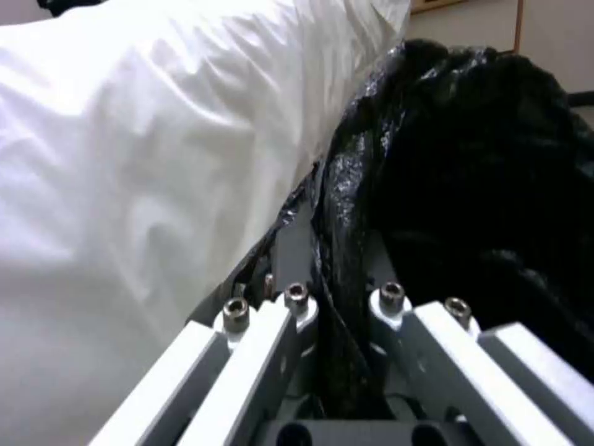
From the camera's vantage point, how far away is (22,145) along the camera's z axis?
0.145m

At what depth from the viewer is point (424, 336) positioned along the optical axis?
0.271 feet

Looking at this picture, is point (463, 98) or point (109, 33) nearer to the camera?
point (463, 98)

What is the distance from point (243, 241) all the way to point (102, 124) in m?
0.170

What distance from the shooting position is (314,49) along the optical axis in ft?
1.516

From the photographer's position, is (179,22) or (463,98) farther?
(179,22)

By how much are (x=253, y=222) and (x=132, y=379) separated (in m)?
0.171

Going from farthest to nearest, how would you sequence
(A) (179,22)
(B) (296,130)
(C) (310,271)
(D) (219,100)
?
(B) (296,130) → (D) (219,100) → (A) (179,22) → (C) (310,271)

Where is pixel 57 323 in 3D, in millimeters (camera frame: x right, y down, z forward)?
(-123, 39, 153)

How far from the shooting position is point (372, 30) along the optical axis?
30.99 inches

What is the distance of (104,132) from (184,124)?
0.072 meters

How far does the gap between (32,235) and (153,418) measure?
0.127 m

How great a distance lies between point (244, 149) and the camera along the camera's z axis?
1.043 feet

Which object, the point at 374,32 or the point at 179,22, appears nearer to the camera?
the point at 179,22

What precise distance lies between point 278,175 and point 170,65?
15.9 centimetres

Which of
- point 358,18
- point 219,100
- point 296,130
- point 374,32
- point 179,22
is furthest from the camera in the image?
point 374,32

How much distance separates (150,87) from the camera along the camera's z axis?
0.704ft

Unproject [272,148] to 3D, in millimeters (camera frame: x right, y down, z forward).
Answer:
(-28, -65, 355)

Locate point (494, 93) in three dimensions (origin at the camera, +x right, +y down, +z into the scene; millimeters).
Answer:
(103, -51, 156)

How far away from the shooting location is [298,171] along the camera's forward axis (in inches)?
16.16

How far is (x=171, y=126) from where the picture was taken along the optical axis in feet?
0.763

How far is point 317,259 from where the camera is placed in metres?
0.111
